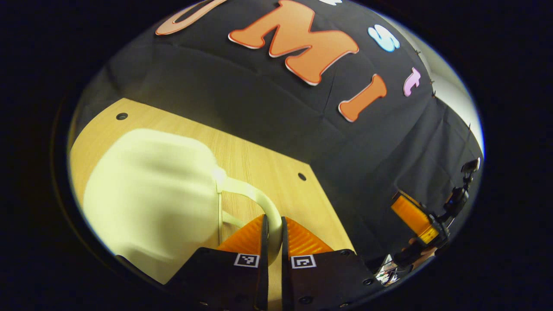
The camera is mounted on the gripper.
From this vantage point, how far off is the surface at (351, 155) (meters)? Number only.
0.684
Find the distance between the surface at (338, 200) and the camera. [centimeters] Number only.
80.5
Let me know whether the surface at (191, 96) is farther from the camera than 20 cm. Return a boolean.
True
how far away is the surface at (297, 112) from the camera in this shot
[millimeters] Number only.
563
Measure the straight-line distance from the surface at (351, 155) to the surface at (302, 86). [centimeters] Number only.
48.3
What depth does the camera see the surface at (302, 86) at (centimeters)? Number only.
45.7
